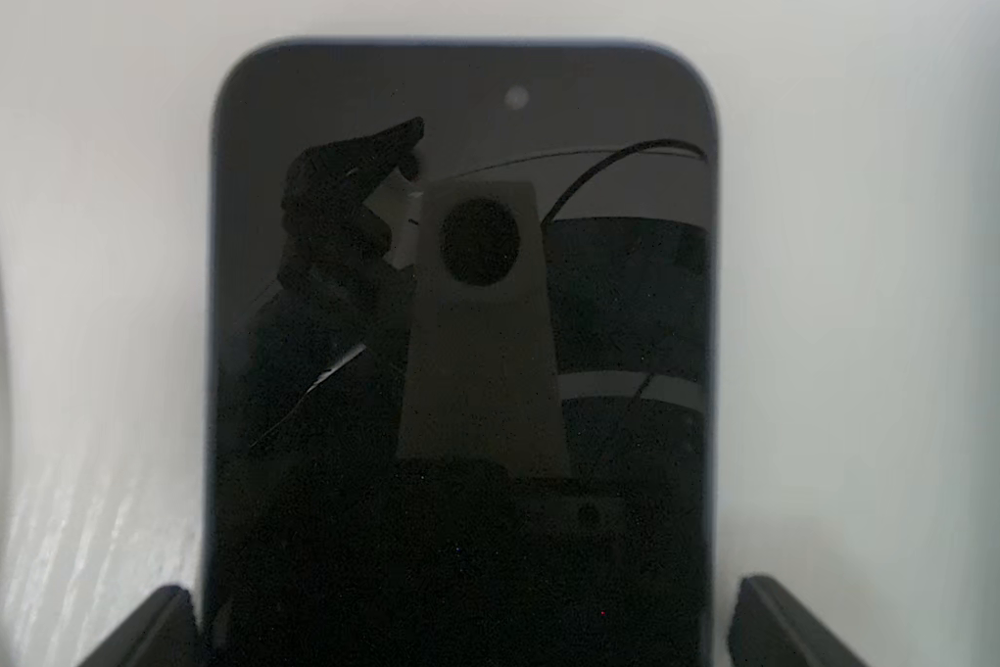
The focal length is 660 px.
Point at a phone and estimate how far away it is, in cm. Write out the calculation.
Position in the image: (458, 582)
Endpoints: (208, 441), (710, 447)
Span in the image = sqrt((710 - 208)**2 + (447 - 441)**2) = 502 px
Real span ~ 7.1 cm
Depth = focal length * real span / span in the image = 660 * 7.1 / 502 = 9.3 cm
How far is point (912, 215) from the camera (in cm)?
10.2
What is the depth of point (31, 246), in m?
0.104
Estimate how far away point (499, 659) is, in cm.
9.2
